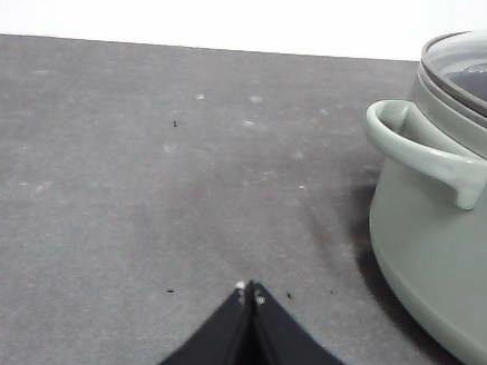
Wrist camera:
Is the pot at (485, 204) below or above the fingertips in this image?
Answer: above
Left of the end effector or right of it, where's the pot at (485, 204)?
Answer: right
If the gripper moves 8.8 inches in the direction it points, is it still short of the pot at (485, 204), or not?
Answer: no
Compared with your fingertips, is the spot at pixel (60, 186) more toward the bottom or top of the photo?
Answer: top
